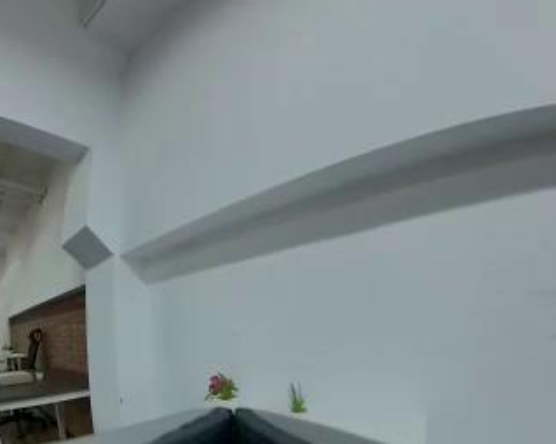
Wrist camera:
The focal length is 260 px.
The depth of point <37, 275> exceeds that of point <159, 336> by 109.3 cm.
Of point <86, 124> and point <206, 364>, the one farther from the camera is point <86, 124>.
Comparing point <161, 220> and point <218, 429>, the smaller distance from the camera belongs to point <218, 429>.
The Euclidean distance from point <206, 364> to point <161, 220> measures 65.7 cm.
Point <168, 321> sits 112.7 cm from the camera.
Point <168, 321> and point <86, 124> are 130.1 cm apart.
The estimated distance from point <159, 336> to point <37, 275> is 241.1 cm.
